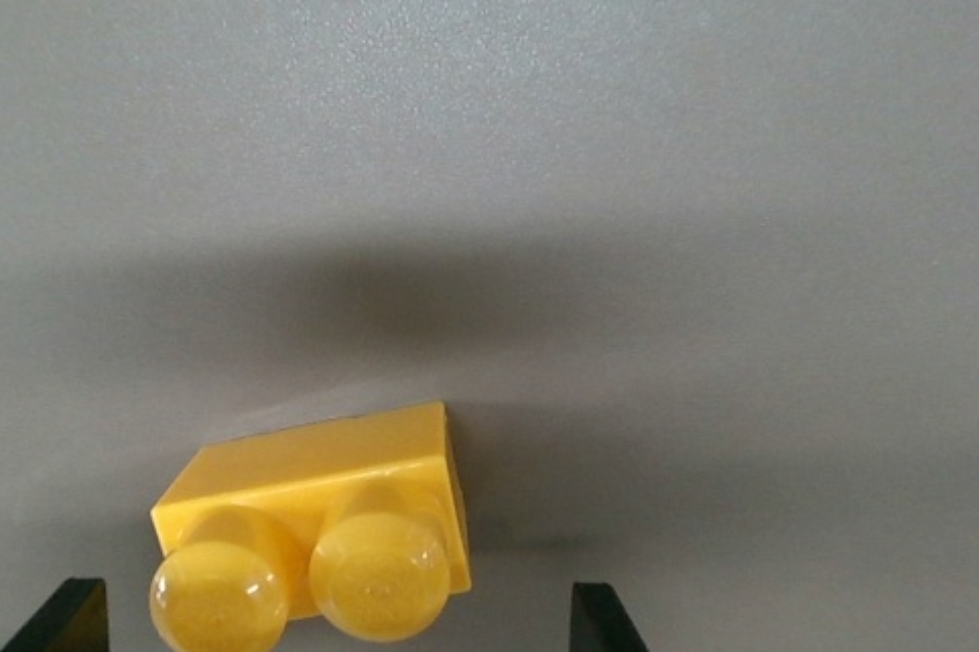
1. Is the yellow block at (315,508) higher or lower than the gripper's aim point in the wrist camera, and by what distance?
1.8 cm up in the tool frame.
2. Along the line the hand is pointing, how far ahead of the fingertips does the yellow block at (315,508) lie?
Estimated 0.6 cm.
